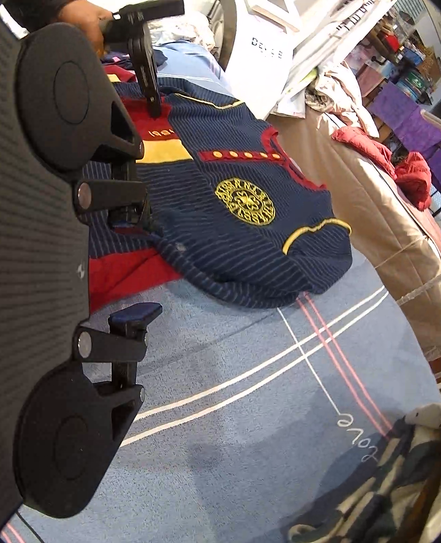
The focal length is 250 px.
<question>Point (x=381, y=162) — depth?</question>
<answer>The camera is 80.8 cm from point (x=381, y=162).</answer>
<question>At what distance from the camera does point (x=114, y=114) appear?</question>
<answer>Maybe 6.5 cm.</answer>
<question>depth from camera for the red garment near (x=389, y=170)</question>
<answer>It's about 80.9 cm away.</answer>
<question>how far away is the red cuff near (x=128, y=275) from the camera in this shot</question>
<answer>Roughly 18.6 cm from the viewpoint.</answer>
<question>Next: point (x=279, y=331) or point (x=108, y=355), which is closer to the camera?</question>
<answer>The nearer one is point (x=108, y=355).</answer>
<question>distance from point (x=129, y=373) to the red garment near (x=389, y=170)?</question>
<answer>Looks like 114.1 cm.</answer>
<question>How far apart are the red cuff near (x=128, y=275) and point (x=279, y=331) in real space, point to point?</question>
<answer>About 14.0 cm, straight-line.</answer>
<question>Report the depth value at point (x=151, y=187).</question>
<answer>Point (x=151, y=187) sits about 24.9 cm away.</answer>
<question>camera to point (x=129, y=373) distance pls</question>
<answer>Close to 8.4 cm.</answer>
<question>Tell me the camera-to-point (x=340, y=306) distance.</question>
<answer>Somewhere near 26.9 cm.</answer>
